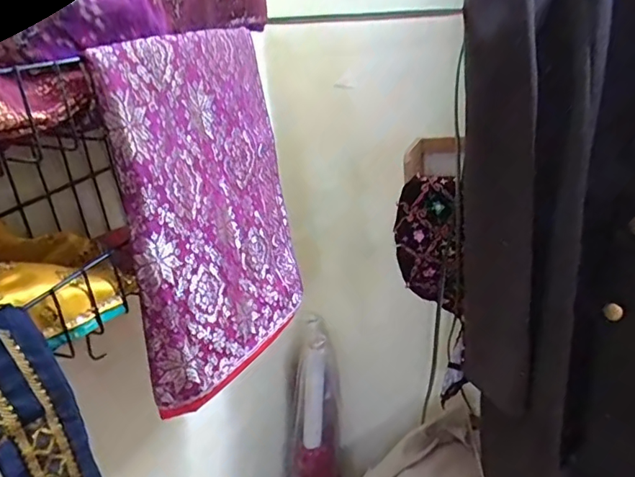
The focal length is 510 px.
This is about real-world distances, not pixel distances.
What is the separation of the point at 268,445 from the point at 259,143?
1.909ft

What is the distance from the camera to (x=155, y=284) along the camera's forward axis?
38.4 centimetres

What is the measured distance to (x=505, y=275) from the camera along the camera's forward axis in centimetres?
62.8

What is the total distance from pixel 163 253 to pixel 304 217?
0.503 meters

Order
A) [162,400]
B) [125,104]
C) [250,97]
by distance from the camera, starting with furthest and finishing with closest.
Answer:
[250,97] → [162,400] → [125,104]

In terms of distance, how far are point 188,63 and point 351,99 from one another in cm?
39.6

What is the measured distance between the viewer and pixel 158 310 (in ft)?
1.280

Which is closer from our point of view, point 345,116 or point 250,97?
point 250,97

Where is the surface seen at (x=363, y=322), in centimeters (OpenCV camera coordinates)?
(7.9, 14.4, 87.8)

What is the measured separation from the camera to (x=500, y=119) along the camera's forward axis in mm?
644

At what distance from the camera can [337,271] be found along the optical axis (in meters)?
0.874

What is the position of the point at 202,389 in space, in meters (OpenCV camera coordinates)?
(-0.099, 0.131, 0.443)

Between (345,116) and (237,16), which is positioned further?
(345,116)

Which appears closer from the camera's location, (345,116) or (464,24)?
(464,24)

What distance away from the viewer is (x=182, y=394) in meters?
0.430

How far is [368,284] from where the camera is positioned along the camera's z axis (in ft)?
2.766

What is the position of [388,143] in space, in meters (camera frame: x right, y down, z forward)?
(0.101, -0.134, 0.726)

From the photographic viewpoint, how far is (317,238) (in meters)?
0.878

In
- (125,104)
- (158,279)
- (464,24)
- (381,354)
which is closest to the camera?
(125,104)

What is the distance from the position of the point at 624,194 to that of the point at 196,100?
1.779 ft

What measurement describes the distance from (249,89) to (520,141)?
33.8cm

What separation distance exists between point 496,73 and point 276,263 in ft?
1.129

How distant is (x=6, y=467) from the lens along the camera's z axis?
274 millimetres
